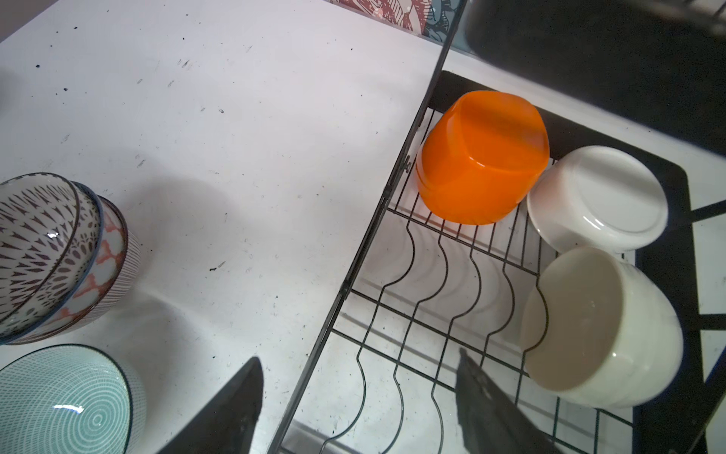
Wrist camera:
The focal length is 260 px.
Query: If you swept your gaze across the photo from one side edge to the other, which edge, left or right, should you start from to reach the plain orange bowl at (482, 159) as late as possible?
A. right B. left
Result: B
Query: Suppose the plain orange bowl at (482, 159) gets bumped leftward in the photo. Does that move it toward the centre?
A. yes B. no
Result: A
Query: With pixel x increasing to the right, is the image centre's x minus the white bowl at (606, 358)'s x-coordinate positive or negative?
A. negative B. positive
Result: A
